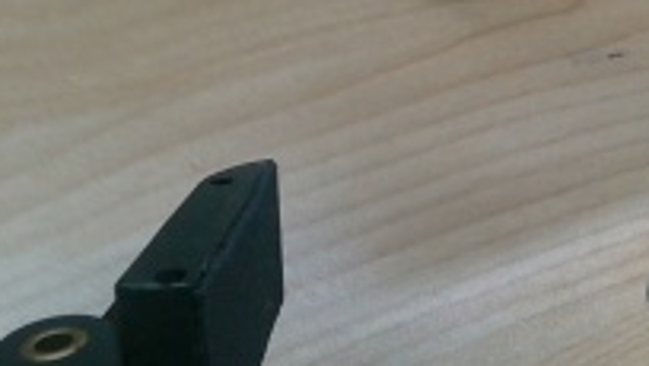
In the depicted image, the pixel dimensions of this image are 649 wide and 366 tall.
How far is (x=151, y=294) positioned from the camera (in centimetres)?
7.2

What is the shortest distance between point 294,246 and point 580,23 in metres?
0.11

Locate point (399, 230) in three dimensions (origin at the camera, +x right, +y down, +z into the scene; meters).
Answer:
(0.017, 0.010, 0.150)

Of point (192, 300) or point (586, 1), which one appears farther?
point (586, 1)

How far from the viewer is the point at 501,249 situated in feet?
0.49

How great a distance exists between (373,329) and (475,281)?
25 millimetres

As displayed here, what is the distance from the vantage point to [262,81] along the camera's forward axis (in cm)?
16.8

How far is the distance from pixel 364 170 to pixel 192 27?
0.06 meters

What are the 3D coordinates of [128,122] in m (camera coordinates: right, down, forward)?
(-0.043, -0.013, 0.159)

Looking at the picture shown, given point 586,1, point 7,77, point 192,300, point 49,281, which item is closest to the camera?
point 192,300

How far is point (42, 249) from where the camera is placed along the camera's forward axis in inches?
5.54

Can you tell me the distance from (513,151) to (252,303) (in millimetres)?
97

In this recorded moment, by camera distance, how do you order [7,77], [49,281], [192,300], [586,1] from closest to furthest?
[192,300] → [49,281] → [7,77] → [586,1]

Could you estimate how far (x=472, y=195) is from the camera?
6.15 inches

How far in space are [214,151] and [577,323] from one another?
8.7 centimetres

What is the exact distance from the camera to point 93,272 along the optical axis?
0.14m

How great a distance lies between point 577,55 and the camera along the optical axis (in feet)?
0.60

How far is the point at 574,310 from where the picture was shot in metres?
0.14

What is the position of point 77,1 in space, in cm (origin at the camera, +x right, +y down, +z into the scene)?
(-6.0, -4.4, 17.6)

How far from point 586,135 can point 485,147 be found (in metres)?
0.03

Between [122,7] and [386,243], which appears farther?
[122,7]

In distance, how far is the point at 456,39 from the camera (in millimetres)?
183

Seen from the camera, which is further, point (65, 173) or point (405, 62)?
point (405, 62)
